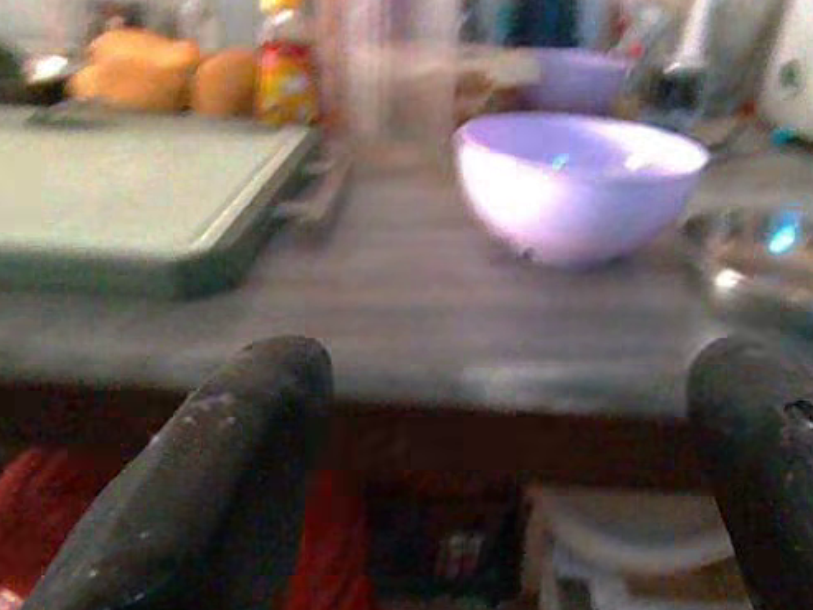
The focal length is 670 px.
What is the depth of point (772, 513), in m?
0.07
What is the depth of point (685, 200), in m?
0.35
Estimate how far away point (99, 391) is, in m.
0.28
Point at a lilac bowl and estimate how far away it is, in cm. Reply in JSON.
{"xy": [574, 190], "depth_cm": 32.2}
